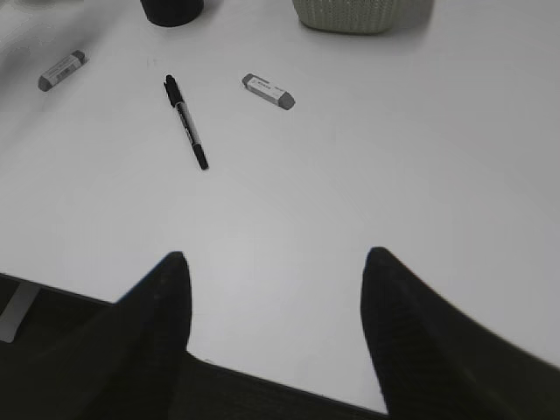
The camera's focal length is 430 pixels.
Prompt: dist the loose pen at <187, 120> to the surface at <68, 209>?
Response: 14.4 cm.

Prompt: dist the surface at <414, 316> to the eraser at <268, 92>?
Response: 40.2 cm.

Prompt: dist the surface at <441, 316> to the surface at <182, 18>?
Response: 54.4 cm.

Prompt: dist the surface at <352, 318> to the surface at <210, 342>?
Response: 11.2 cm.

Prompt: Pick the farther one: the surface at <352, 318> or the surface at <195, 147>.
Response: The surface at <195, 147>.

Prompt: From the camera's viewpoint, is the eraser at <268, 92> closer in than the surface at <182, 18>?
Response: Yes.

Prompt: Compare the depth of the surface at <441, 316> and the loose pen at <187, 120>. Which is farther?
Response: The loose pen at <187, 120>.

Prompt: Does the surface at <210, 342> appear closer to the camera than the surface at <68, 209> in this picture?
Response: Yes.

